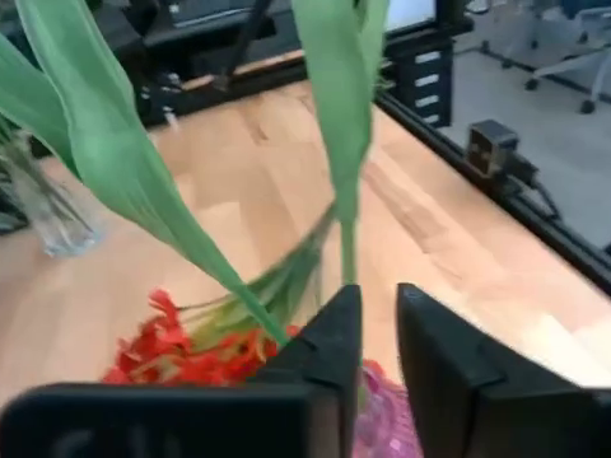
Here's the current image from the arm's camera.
> the point at [472, 92] further than 1m from cam
yes
> Between the point at [161, 143] and the point at [601, 150], which is nearer the lens?
the point at [161, 143]
> what is distance of the point at [17, 280] to the camera
0.45m
> Measured from the camera, is the point at [541, 47] farther than the point at [589, 220]?
yes
> If you measured straight from the point at [17, 280] to the point at [589, 220] with a ruler, what would you get?
1.65m
